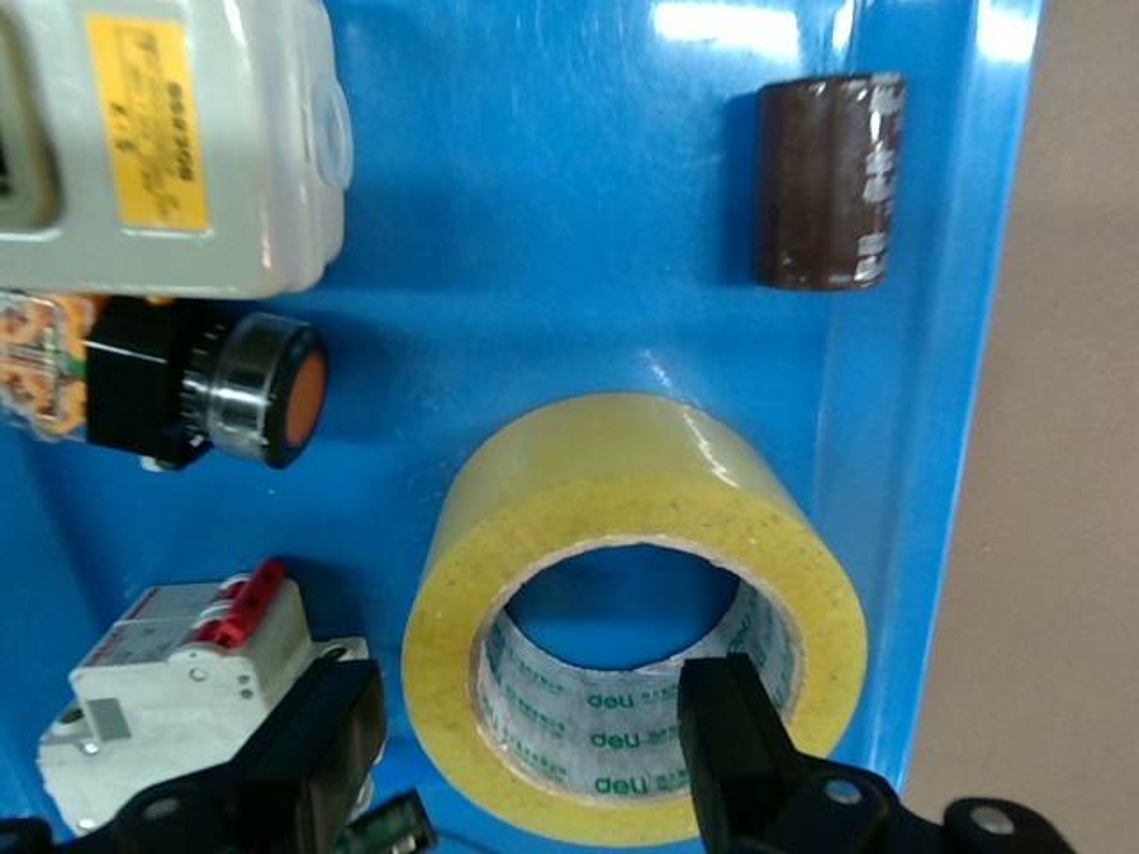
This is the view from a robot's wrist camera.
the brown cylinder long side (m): 0.043
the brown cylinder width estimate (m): 0.029
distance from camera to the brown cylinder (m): 0.144
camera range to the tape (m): 0.144
